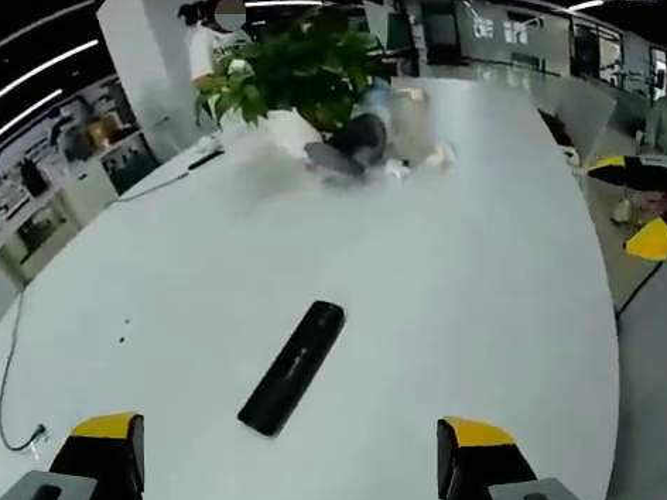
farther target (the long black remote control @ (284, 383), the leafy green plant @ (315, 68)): The leafy green plant.
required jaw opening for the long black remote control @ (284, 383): 3.8 cm.
